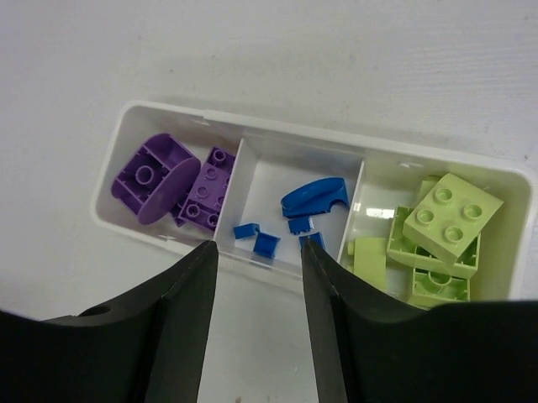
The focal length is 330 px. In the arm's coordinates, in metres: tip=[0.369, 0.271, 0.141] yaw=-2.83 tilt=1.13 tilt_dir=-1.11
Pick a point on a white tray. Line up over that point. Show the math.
White tray: at (320, 136)
Spot straight below the gripper: (308, 260)
Error right in the picture ≈ 0.024 m
Error up in the picture ≈ 0.070 m
Picture right, in the arm's axes = (cos(yaw), sin(yaw)) = (cos(-2.83), sin(-2.83)) = (-0.952, -0.307)
Picture up, in the arm's axes = (-sin(yaw), cos(yaw)) = (0.307, -0.952)
Move = error right × picture right + error up × picture up = 0.024 × (-0.952, -0.307) + 0.070 × (0.307, -0.952) = (-0.001, -0.074) m
Goal = tip + move = (0.369, 0.271) + (-0.001, -0.074) = (0.368, 0.197) m
Length of the move = √((-0.001)² + (-0.074)²) = 0.074 m
Already lined up (within 0.02 m)? 0.074 ≥ 0.02, so no
